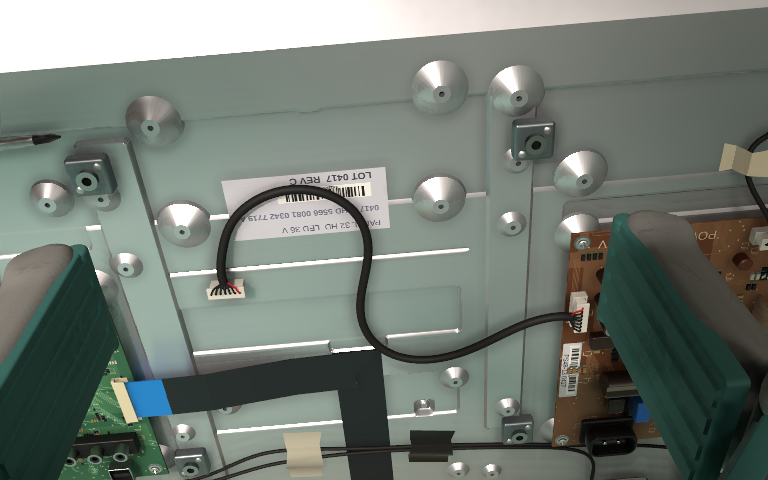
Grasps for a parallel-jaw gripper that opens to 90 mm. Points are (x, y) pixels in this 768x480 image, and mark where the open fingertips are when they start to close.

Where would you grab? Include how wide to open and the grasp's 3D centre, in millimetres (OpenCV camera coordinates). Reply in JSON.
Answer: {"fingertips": [[478, 133], [575, 112]], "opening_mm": 47, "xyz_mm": [68, -56, 337]}

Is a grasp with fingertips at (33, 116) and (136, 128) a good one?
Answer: No

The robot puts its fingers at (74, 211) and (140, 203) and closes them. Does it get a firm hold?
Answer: No

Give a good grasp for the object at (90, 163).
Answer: [[53, 185], [139, 179]]

